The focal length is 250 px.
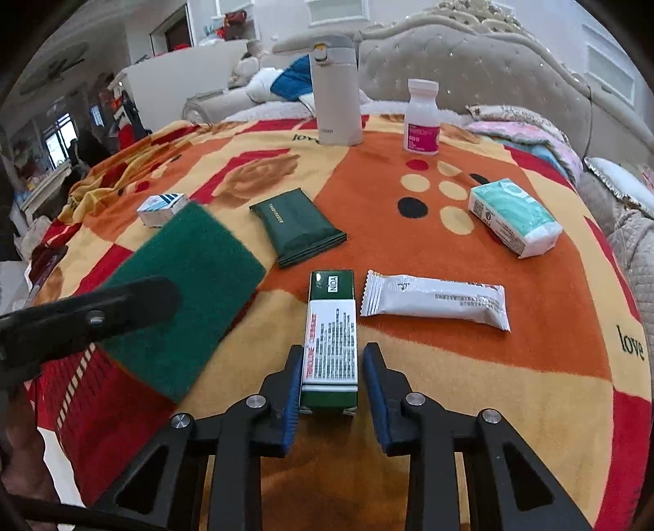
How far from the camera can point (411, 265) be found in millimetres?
159

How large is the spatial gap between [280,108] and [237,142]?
968 millimetres

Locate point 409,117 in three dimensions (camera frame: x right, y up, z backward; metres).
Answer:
(0.106, 0.198, -0.280)

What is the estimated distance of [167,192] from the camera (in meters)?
0.310

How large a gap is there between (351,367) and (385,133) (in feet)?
1.262

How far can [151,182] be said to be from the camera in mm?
349

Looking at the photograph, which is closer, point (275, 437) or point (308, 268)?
point (275, 437)

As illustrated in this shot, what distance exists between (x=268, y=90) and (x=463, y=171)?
1.747 metres

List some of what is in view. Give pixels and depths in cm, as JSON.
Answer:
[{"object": "pouch", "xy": [298, 226], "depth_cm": 18.3}, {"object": "tissue pack", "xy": [513, 216], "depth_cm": 15.2}, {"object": "flask", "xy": [337, 91], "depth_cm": 27.9}, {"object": "green-and-white rectangular box", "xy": [331, 339], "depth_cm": 10.7}, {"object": "white snack wrapper", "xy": [435, 300], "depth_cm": 12.6}, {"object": "blanket", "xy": [408, 359], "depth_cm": 11.5}]

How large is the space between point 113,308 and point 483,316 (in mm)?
170

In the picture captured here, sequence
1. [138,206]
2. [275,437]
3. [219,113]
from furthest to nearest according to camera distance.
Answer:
[219,113], [138,206], [275,437]

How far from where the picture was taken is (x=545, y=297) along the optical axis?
0.124 meters

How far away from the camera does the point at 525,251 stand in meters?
0.144

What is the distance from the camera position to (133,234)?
24.6 centimetres

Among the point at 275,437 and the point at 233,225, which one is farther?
the point at 233,225

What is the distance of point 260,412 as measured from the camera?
6.6cm

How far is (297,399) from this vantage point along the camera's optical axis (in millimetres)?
84

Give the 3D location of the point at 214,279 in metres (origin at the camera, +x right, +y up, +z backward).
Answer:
(-0.061, -0.007, -0.127)
